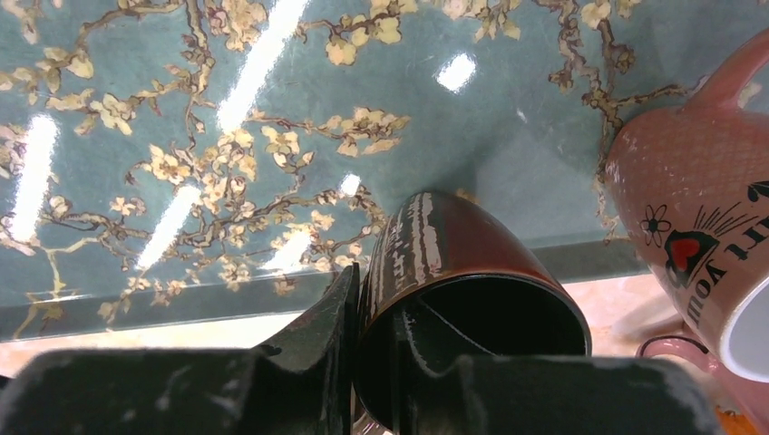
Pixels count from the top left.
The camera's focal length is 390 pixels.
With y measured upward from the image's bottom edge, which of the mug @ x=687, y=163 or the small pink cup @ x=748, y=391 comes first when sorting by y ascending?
the small pink cup
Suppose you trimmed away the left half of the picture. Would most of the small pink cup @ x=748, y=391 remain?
yes
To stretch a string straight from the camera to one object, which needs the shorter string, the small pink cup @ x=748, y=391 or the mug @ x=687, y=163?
the mug
